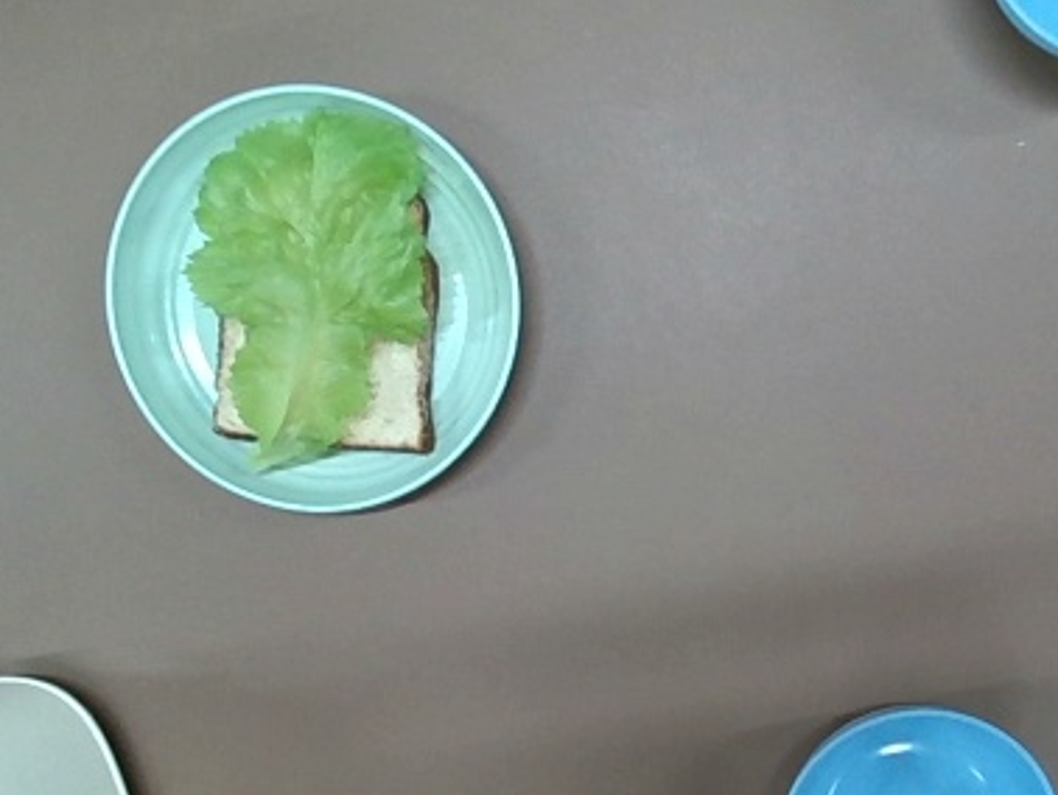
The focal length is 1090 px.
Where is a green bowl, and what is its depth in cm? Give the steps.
Position in the image: (166, 337)
Edges: (313, 85), (313, 510)
Apparent size = 510 - 85 = 425 px
Real size ~ 19.9 cm
Distance from the camera = focal length * real size / apparent size = 1090 * 19.9 / 425 = 51.0 cm
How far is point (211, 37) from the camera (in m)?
0.517
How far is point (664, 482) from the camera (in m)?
0.544
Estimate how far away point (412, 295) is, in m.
0.502
